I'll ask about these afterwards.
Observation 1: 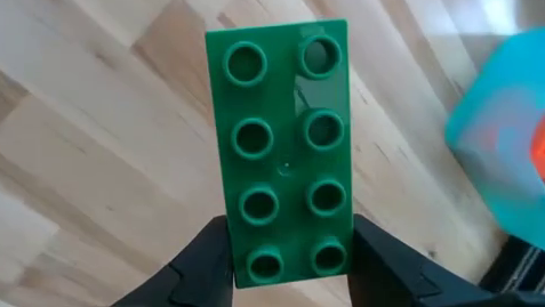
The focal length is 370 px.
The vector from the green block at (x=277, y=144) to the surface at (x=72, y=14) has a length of 0.135 metres.
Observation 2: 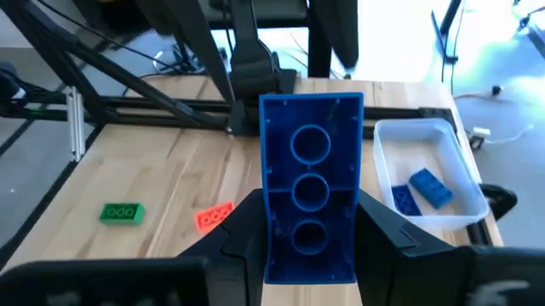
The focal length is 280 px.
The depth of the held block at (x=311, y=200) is 0.090 metres.
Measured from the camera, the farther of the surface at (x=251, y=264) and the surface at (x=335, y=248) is the surface at (x=335, y=248).
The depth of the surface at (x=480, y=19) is 2.425 metres.
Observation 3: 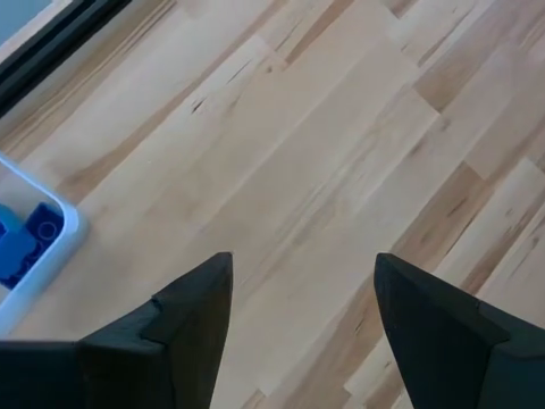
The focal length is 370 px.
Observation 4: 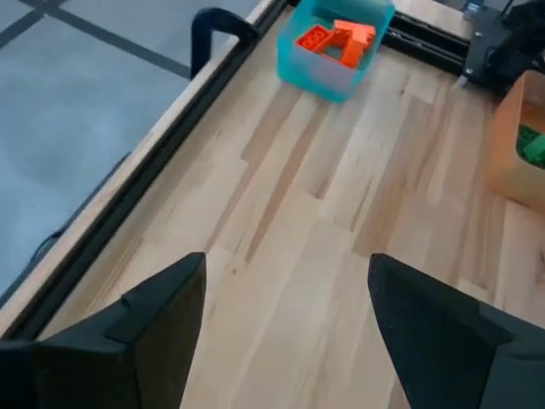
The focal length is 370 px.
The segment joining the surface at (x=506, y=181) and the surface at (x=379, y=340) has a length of 0.275 metres.
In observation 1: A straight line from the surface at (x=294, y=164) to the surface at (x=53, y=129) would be 0.134 metres long.
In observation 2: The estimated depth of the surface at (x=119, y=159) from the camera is 0.559 metres.
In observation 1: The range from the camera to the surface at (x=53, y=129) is 0.165 metres.
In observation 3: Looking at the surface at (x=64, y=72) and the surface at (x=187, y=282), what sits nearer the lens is the surface at (x=187, y=282).
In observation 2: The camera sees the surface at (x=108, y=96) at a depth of 0.627 metres.
